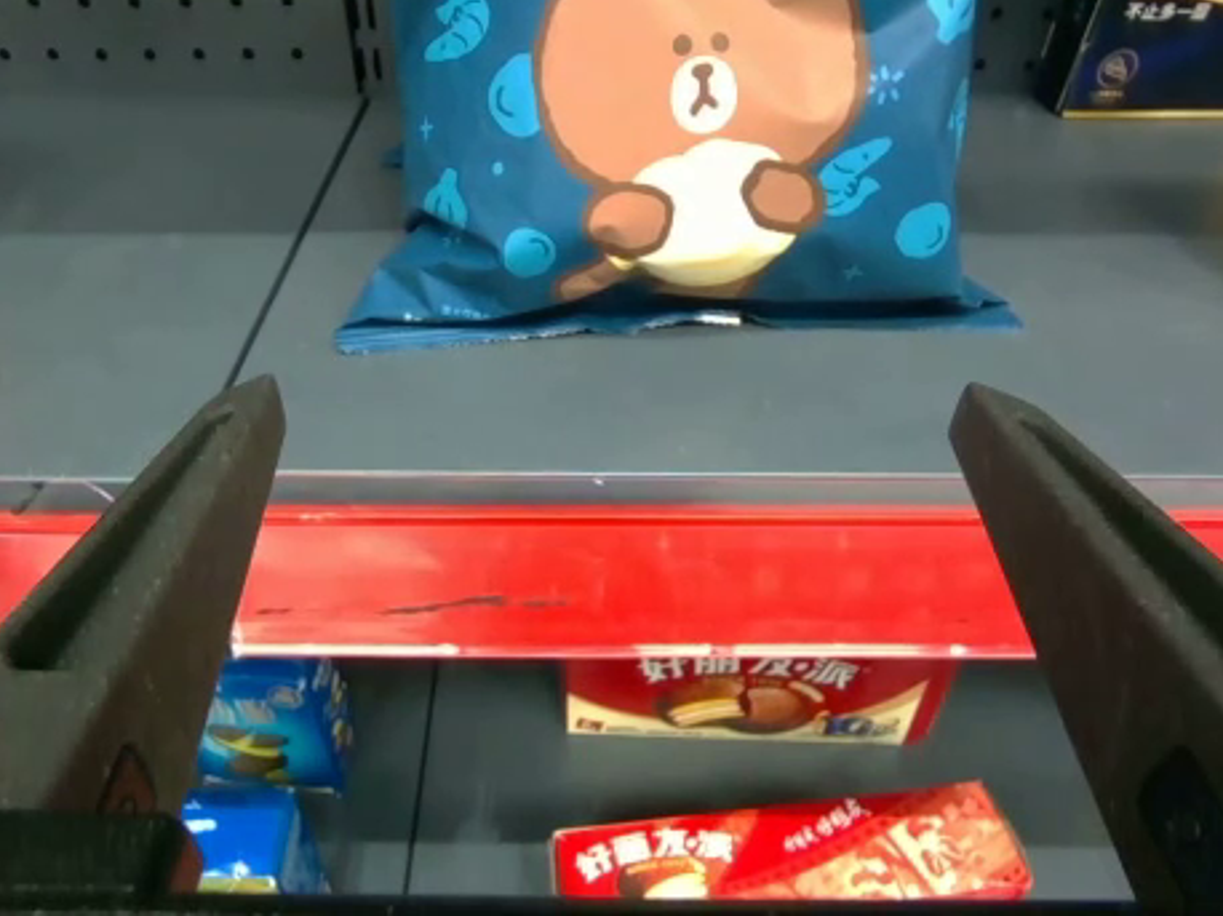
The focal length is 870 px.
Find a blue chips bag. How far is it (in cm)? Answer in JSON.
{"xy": [676, 140], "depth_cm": 26.2}
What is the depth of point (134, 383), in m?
0.27
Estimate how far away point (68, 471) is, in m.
0.23
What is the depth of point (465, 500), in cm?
23.6
